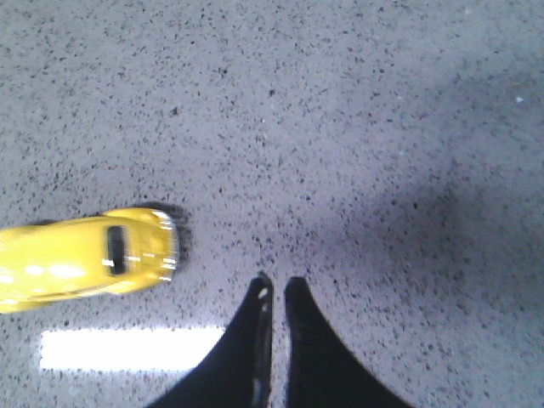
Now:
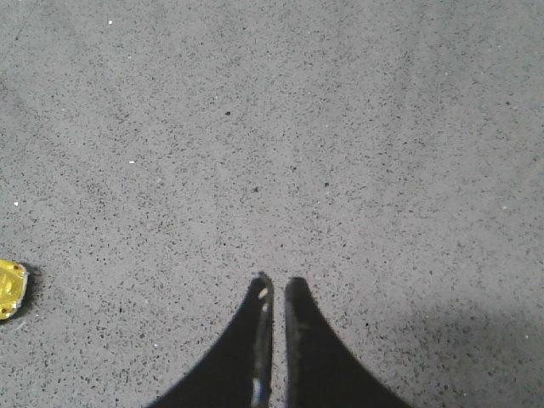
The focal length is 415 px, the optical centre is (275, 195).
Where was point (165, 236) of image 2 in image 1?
[65, 194]
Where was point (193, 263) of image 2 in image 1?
hidden
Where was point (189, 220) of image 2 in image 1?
[92, 167]
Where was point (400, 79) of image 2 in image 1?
out of view
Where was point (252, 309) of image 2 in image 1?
on the gripper
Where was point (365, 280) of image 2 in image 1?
[331, 225]
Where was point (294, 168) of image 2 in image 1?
[224, 72]
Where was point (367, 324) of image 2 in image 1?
[335, 281]
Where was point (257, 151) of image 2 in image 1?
[168, 49]
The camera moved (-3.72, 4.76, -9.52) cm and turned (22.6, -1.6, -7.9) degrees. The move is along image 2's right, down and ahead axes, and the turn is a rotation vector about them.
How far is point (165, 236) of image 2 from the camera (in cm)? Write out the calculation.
Same point in image 1: (65, 194)
Lens distortion: small
Corrected for the turn = (65, 194) rotated by (-22.6, 1.6, 7.9) degrees = (57, 334)
Disparity in x = 57 - 165 = -108 px
Pixels from centre = 57 - 275 = -218 px
Depth = (focal length × move right - pixels from centre × move ahead) / disparity = (415 × (-3.72) - (-218) × (-9.52)) / (-108) = (-1543.8 - 2075.36) / (-108) = -3619.16 / (-108) = 33.5 cm
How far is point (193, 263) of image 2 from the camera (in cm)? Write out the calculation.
Same point in image 1: hidden, so can't triangulate
Depth ≈ 32.4 cm
